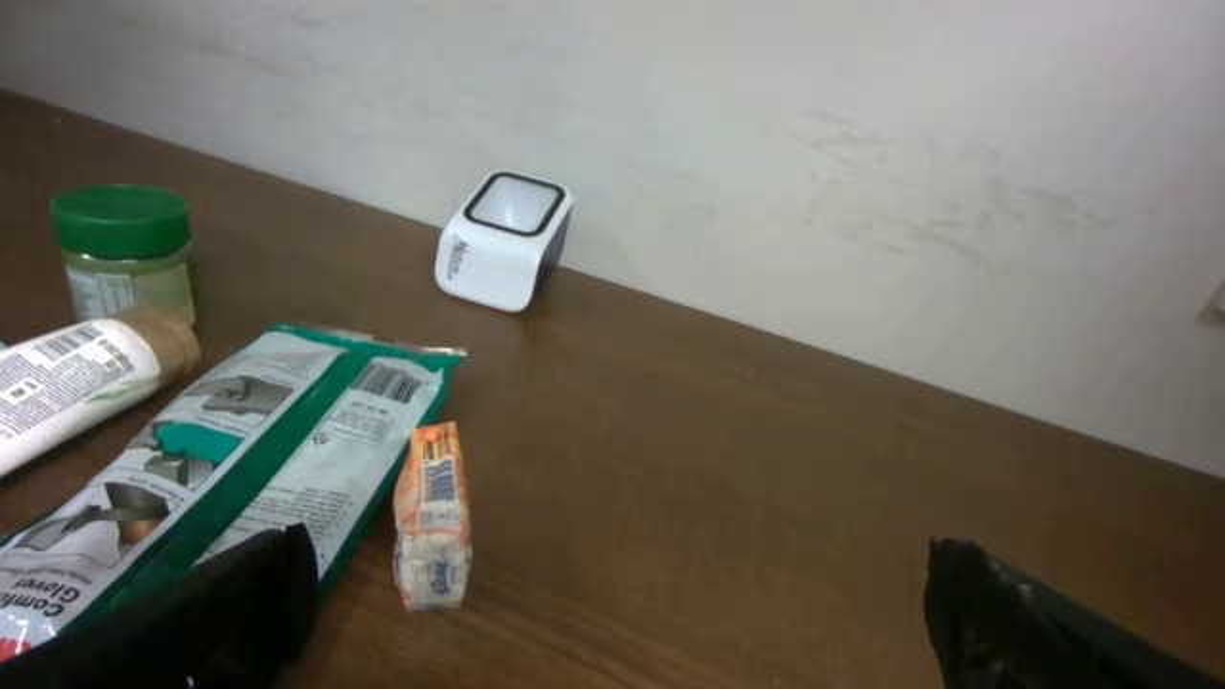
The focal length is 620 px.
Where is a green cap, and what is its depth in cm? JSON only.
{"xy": [121, 221], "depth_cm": 35.7}
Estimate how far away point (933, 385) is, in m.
0.602
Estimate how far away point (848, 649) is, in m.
0.308
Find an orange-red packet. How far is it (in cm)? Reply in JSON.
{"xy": [431, 561], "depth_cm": 26.1}
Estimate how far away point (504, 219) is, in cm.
55.2
